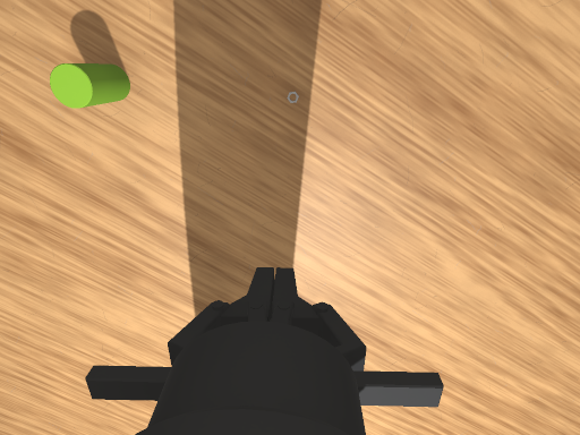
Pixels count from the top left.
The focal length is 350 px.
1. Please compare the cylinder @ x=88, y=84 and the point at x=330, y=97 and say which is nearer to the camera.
The cylinder @ x=88, y=84.
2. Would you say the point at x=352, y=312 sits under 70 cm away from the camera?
yes
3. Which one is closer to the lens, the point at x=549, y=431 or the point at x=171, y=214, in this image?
The nearer one is the point at x=171, y=214.
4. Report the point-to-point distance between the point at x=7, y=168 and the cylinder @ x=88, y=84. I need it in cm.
Around 18.2 cm.
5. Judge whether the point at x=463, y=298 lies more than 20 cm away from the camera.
yes
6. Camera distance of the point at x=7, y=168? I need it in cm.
About 37.5 cm.
